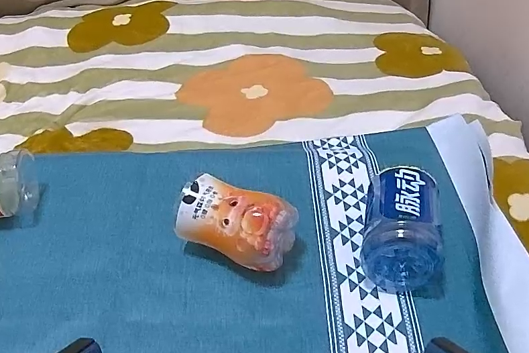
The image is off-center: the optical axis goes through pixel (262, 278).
<question>Give me the signed offset of the orange cartoon cup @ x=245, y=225 from the camera along each of the axes x forward, y left, z up, in cm.</question>
<answer>(37.0, 1.0, 0.2)</answer>
